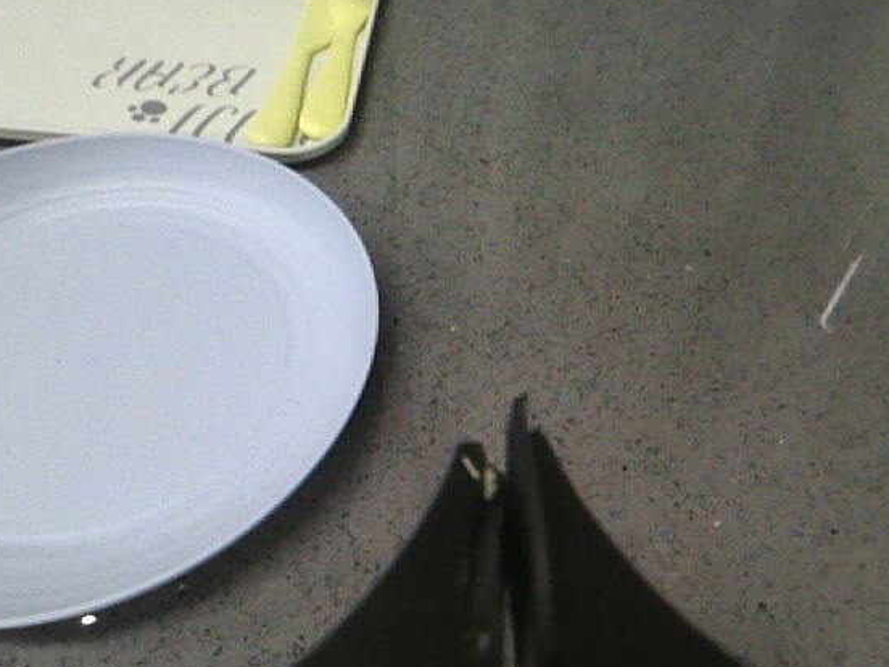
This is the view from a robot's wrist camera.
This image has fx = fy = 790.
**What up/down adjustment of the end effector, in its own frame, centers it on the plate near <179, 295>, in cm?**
Down: 5.8 centimetres

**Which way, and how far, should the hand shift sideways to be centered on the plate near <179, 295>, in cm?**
Left: 14.1 centimetres

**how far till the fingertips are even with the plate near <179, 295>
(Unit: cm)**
Around 22.9 centimetres

